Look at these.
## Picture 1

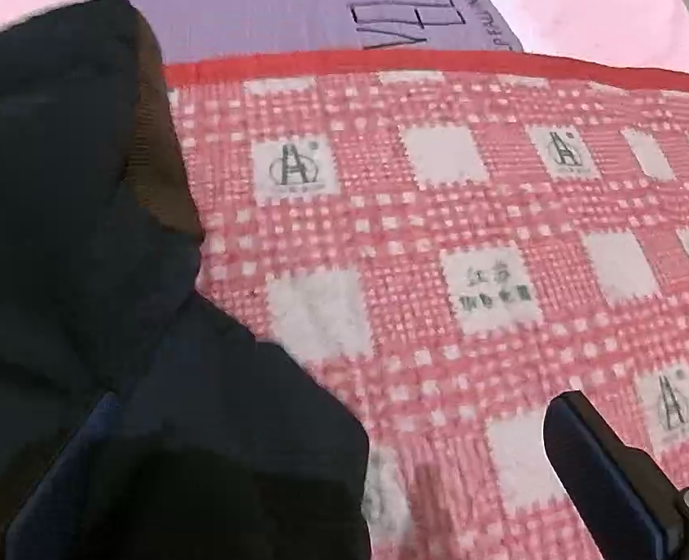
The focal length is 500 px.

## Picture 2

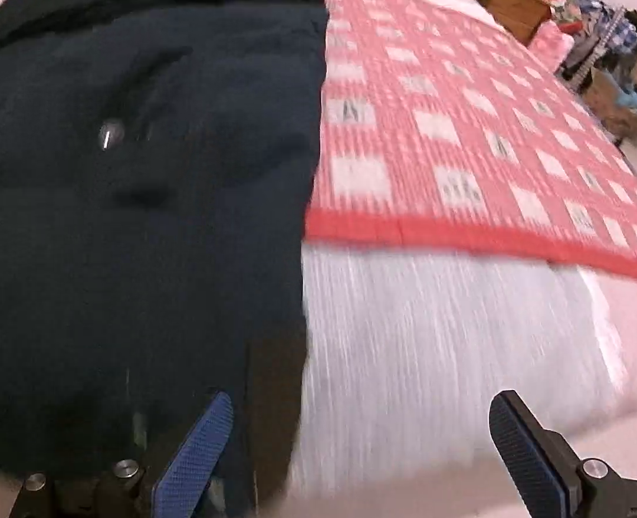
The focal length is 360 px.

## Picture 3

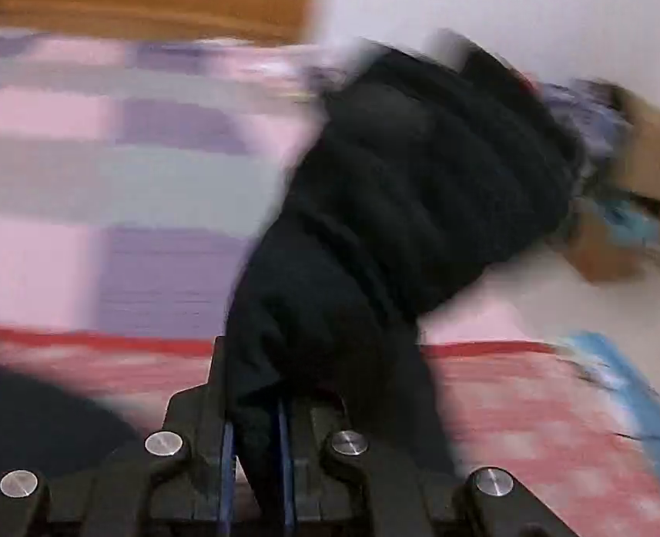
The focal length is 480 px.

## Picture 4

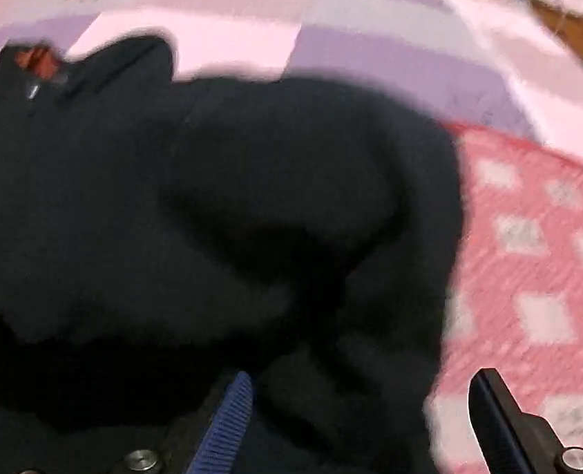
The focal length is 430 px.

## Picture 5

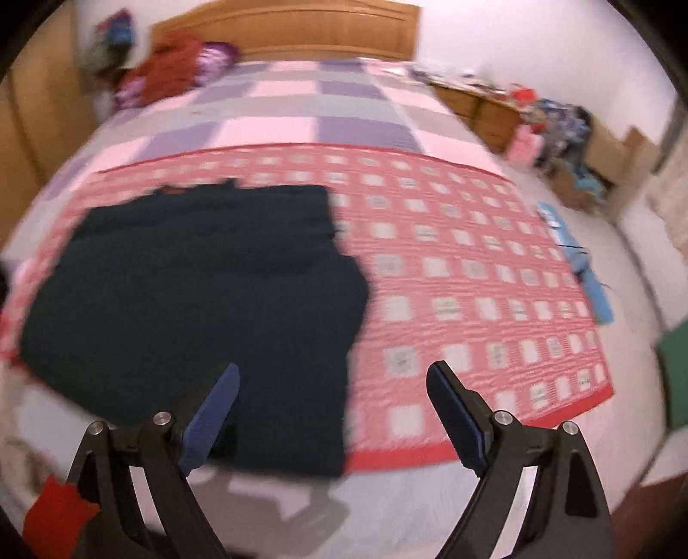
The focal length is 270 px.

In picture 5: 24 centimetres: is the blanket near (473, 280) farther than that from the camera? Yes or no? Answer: yes
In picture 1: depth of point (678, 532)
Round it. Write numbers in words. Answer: six centimetres
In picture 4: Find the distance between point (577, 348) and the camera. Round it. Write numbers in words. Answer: twenty-four centimetres
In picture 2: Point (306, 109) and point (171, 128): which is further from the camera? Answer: point (306, 109)
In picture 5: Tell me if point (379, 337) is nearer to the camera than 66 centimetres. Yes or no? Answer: yes
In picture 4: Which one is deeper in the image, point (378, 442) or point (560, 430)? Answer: point (560, 430)
